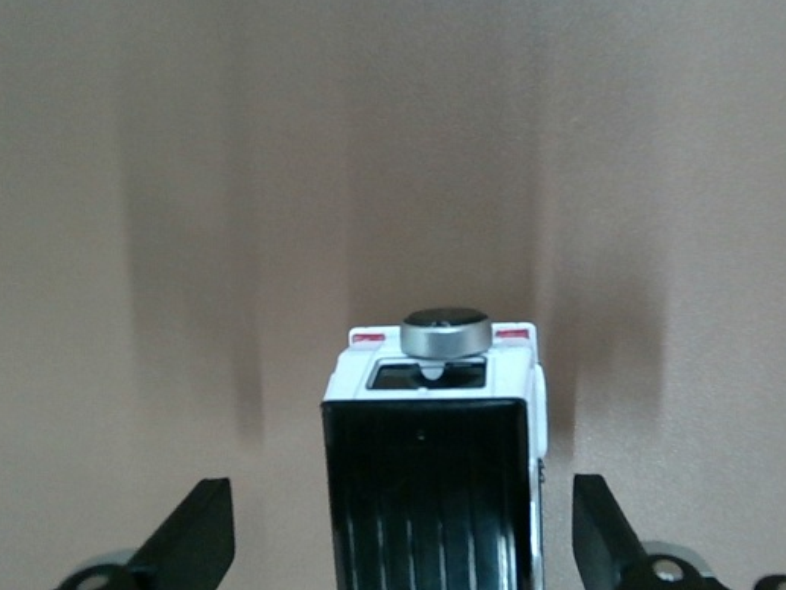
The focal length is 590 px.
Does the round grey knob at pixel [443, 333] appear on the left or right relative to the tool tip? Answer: Right.
